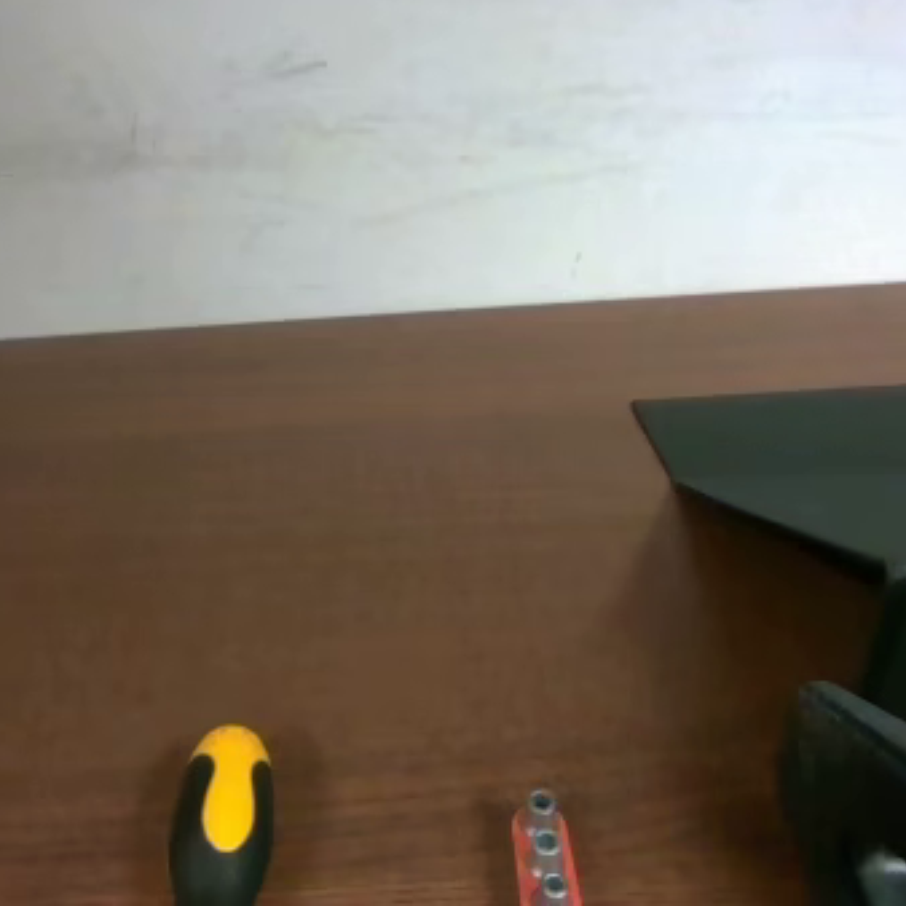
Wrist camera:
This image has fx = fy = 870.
What two moves in the plane normal to the approach direction would put the TCP in line with the screwdriver at column 223, row 816? [centimeters] Return JSON. Use signs: + is right and down.
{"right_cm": -4.1, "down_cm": 13.5}
I want to know how far the screwdriver at column 223, row 816 is from the camera. [centimeters] Return JSON.
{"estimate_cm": 24.6}
